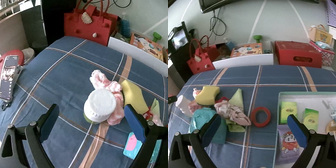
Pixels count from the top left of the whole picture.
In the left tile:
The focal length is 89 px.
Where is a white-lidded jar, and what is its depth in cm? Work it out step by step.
Pixel: (100, 104)
Endpoints: (86, 99), (111, 113)
Size in the image = sqrt((111 - 86)^2 + (113 - 99)^2) = 29 px
True size: about 4.7 cm
Depth = focal length * true size / size in the image = 89 * 4.7 / 29 = 14.4 cm
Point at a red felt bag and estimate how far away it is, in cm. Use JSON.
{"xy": [87, 23], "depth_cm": 40.9}
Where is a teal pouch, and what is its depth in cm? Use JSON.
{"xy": [133, 145], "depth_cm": 13.9}
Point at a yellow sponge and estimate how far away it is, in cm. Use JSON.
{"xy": [133, 95], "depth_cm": 19.7}
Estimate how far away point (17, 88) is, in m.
0.227
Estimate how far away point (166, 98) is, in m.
0.266
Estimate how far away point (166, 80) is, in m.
0.327
